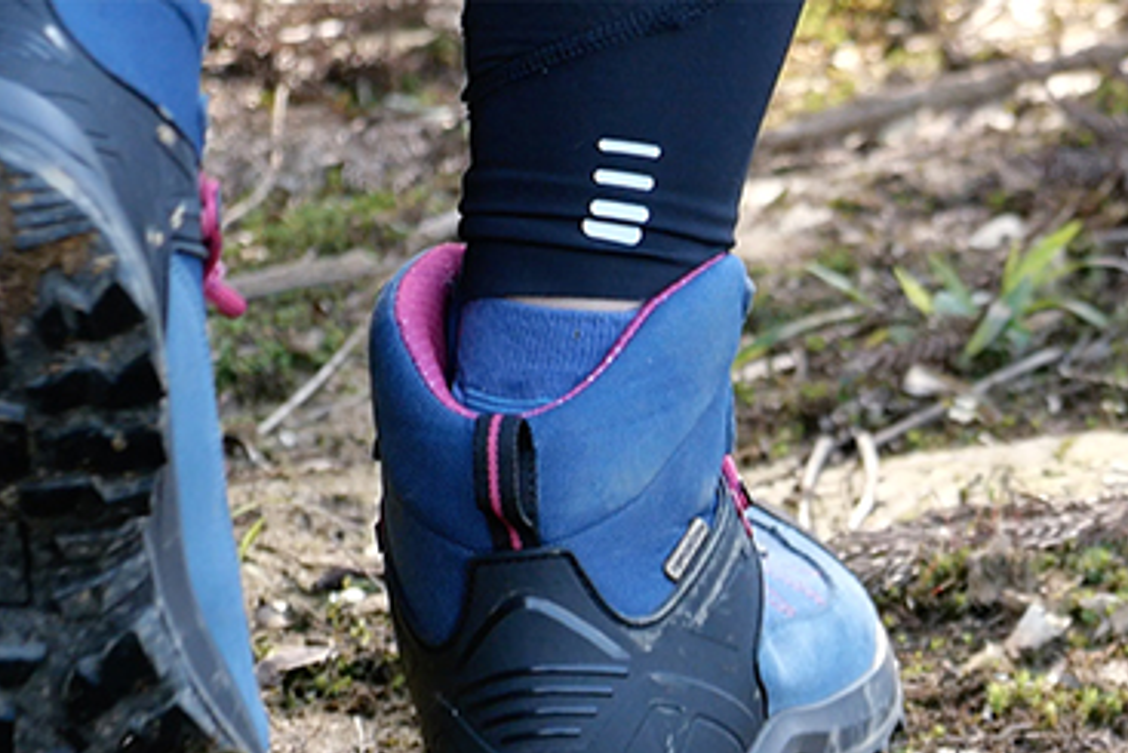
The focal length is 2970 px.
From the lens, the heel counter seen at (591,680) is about 82.2 centimeters away.
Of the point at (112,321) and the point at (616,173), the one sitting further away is the point at (616,173).
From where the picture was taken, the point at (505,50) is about 81.5 centimeters away.
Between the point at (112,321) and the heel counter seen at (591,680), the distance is 20.7 centimeters.
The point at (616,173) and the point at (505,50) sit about 4.5 centimeters from each other.
